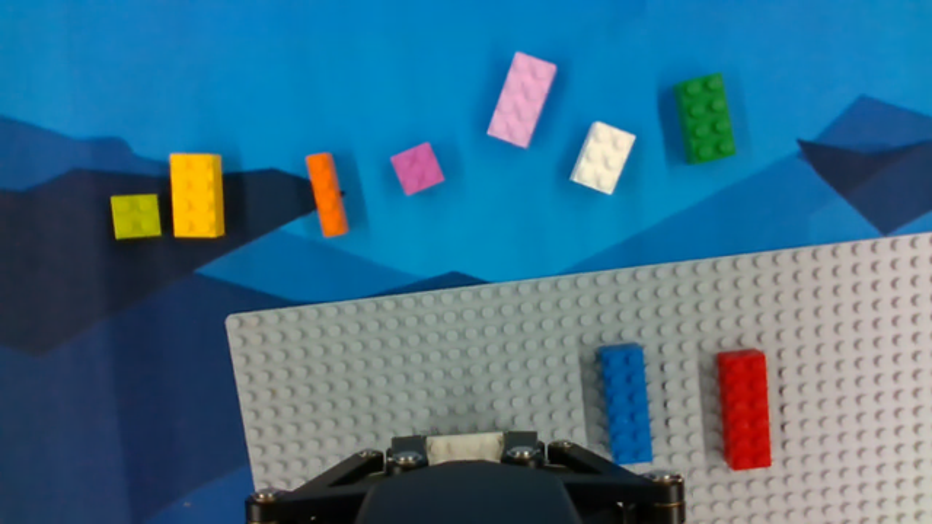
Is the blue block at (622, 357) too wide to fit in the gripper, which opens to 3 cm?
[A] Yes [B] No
[B]
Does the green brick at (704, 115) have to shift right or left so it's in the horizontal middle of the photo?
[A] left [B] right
[A]
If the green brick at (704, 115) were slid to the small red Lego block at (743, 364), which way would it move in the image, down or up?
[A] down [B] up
[A]
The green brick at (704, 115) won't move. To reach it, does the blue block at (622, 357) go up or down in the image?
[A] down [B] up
[B]
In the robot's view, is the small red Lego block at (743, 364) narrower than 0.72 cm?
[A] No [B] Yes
[A]
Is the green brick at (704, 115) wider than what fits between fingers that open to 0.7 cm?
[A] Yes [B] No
[A]
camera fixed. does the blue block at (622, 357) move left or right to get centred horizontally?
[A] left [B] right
[A]
